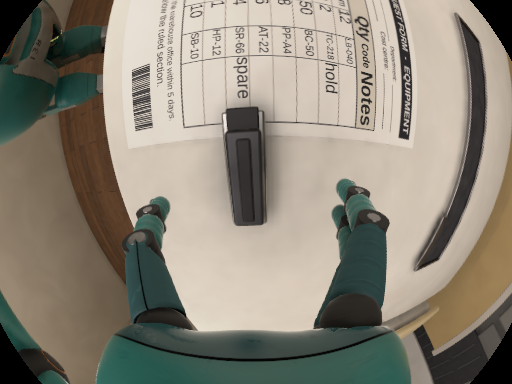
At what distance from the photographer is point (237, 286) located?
0.29 metres

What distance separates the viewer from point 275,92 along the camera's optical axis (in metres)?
0.16

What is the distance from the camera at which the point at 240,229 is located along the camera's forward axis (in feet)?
0.76

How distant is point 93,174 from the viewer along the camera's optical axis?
0.95 meters

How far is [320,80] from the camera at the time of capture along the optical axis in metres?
0.15

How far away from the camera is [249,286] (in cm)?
29.4

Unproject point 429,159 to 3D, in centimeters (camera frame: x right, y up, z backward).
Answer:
(29.3, 5.5, -18.4)

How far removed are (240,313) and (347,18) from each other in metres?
0.58

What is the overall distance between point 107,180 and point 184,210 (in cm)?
129.2

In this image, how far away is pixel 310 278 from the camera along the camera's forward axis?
0.29 metres

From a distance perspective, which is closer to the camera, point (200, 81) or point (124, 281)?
point (200, 81)

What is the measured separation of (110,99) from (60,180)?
67.50 inches

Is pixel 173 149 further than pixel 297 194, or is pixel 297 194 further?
pixel 297 194

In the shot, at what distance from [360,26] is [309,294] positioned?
46.6cm

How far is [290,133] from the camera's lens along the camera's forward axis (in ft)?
0.58

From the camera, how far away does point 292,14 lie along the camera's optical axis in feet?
0.38

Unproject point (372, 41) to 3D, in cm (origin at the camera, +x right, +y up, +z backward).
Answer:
(14.3, 18.4, -11.9)

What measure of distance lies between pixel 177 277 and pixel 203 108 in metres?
0.30

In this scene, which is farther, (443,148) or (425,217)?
(425,217)

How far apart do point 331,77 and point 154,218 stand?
0.688 feet

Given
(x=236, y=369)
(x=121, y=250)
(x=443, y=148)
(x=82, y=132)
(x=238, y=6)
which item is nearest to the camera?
(x=236, y=369)

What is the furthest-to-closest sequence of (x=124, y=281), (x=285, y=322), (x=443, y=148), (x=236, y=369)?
(x=124, y=281) → (x=285, y=322) → (x=443, y=148) → (x=236, y=369)

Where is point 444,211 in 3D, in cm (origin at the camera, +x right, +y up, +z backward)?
(44.9, -4.6, -23.3)
